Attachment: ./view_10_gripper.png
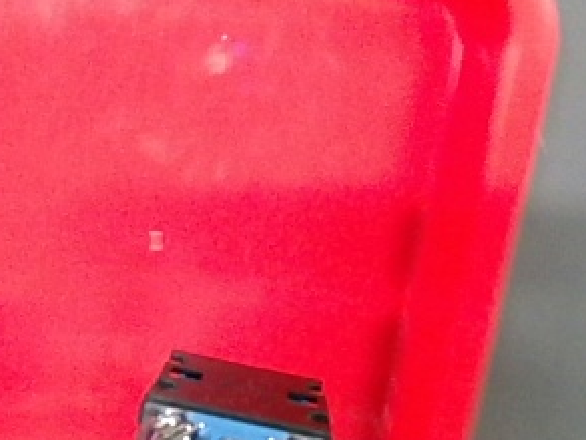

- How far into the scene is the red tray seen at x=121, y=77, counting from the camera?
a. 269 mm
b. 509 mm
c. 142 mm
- a.
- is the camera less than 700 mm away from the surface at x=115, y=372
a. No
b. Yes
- b.
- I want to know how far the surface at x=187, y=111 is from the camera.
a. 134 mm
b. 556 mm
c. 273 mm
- c.
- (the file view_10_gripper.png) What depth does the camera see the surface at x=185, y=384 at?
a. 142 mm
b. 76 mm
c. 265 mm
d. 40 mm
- a.
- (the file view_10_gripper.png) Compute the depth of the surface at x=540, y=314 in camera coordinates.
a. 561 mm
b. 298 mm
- b.
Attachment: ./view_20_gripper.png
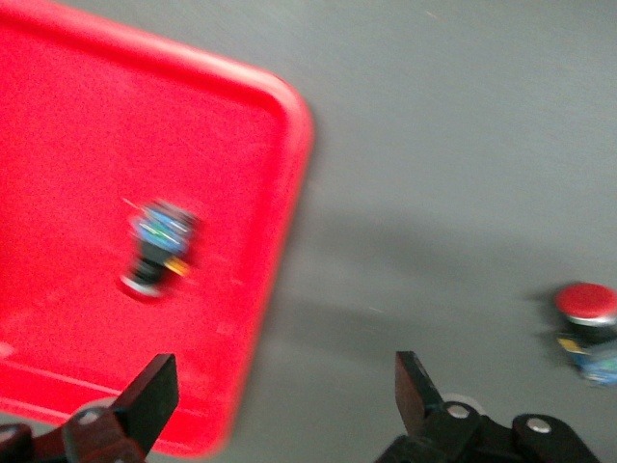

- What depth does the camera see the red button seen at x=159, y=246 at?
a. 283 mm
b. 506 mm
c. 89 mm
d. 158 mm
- a.
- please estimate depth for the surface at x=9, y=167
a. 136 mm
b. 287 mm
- b.
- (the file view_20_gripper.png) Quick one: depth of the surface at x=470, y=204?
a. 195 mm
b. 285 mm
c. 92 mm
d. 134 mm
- b.
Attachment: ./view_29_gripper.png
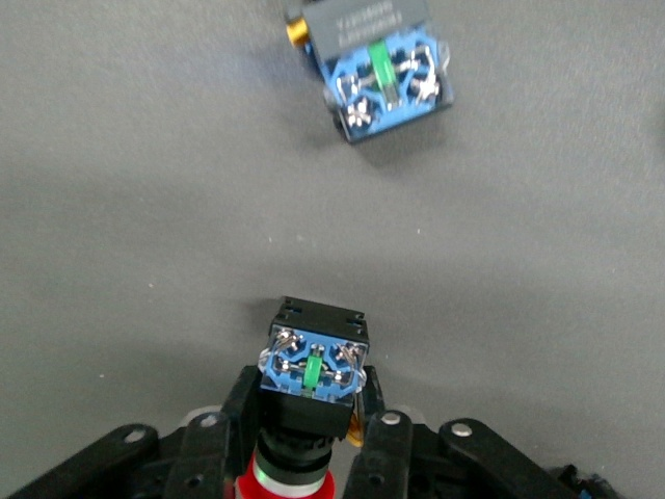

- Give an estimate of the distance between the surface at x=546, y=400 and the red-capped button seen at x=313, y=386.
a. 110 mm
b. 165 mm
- a.
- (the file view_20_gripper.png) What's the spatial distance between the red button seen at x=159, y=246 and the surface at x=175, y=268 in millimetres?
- 23 mm
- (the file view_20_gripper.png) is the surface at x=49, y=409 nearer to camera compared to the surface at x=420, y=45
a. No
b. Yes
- a.
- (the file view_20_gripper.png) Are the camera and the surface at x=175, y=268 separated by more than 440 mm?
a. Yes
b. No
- b.
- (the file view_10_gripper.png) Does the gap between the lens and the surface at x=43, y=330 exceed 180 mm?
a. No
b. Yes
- b.
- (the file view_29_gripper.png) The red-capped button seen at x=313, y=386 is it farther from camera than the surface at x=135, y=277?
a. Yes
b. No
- b.
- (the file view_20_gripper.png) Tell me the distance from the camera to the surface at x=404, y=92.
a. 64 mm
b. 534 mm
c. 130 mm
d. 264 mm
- d.
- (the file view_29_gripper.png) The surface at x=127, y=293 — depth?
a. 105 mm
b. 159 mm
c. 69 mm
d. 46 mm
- b.
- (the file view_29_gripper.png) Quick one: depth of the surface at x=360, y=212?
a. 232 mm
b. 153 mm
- b.
